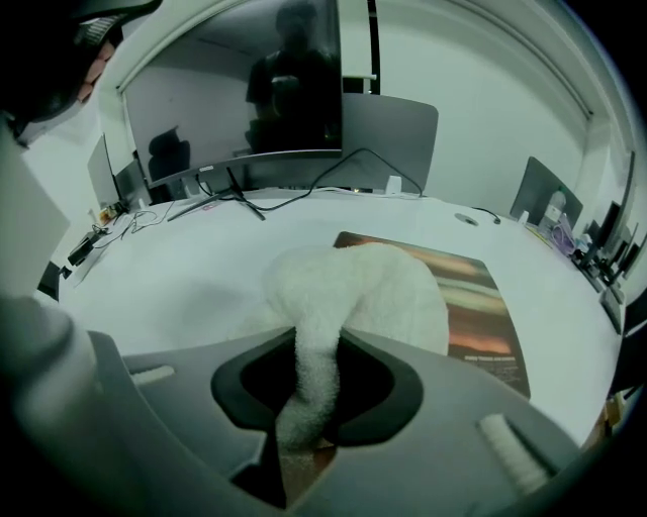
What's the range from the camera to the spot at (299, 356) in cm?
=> 8.6 centimeters
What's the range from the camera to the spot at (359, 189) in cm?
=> 35.3 centimeters
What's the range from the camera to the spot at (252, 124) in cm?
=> 19.8 centimeters
